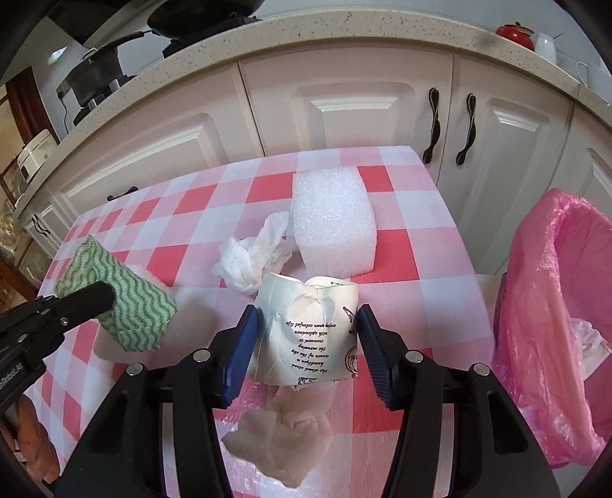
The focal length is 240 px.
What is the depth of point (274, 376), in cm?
10.8
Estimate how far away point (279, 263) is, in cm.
17.8
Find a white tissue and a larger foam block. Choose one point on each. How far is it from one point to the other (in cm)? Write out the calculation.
White tissue: pixel (247, 261), depth ≈ 15.7 cm
Larger foam block: pixel (334, 227), depth ≈ 14.2 cm
Gap in the image plane ≈ 6.1 cm
Depth gap = 15.7 − 14.2 = 1.5 cm
Straight-line distance = √(gap in the image plane² + depth gap²) = √(6.1² + 1.5²) = 6.3 cm
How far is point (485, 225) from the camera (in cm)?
42.3
